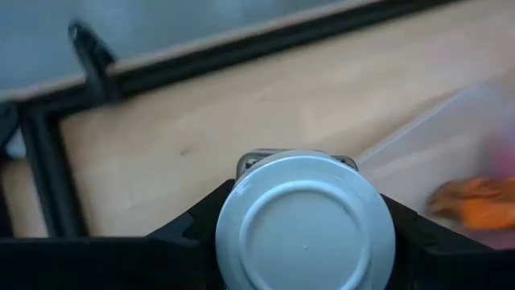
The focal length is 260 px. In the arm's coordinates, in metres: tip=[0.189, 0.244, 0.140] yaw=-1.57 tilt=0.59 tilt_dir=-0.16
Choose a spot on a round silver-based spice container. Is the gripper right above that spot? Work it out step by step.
Round silver-based spice container: pixel (304, 221)
Going straight down, the gripper lands at: (283, 193)
Gap right in the image ≈ -0.004 m
Gap up in the image ≈ -0.010 m
Image right, in the arm's axes = (cos(yaw), sin(yaw)) = (cos(-1.57), sin(-1.57)) = (0.001, -1.000)
Image up, in the arm's axes = (-sin(yaw), cos(yaw)) = (1.000, 0.001)
Move = gap right * image right + gap up * image up = -0.004 * (0.001, -1.000) + (-0.010) * (1.000, 0.001) = (-0.010, 0.004) m
New position = tip + move = (0.189, 0.244) + (-0.010, 0.004) = (0.179, 0.248) m
Length of the move = sqrt((-0.010)^2 + 0.004^2) = 0.011 m
Lined up (within 0.02 m)? 0.011 < 0.02, so yes
